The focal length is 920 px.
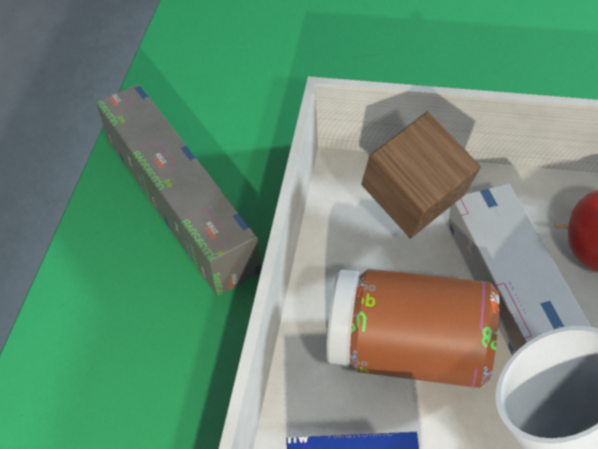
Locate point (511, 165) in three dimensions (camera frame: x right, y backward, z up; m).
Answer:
(0.172, -0.747, 0.048)

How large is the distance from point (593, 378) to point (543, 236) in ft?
0.615

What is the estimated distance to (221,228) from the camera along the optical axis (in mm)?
666

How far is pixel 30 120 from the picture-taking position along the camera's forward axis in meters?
1.859

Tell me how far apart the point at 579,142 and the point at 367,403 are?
0.268 m

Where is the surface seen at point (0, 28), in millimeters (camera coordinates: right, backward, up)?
(-668, -2047, 437)

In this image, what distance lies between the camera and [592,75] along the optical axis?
812mm

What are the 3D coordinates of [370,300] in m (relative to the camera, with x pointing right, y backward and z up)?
(0.046, -0.589, -0.049)

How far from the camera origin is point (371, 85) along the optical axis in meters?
0.709

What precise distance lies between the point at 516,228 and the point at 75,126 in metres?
1.341

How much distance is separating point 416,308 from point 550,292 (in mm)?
106

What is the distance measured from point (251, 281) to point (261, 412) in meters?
0.111

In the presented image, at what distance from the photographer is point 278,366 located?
641 millimetres

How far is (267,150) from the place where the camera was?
77.4cm

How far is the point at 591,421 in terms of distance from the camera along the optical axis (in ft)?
1.828

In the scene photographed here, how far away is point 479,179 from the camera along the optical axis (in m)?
0.739

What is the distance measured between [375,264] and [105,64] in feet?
4.587

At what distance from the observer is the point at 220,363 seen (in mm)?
649
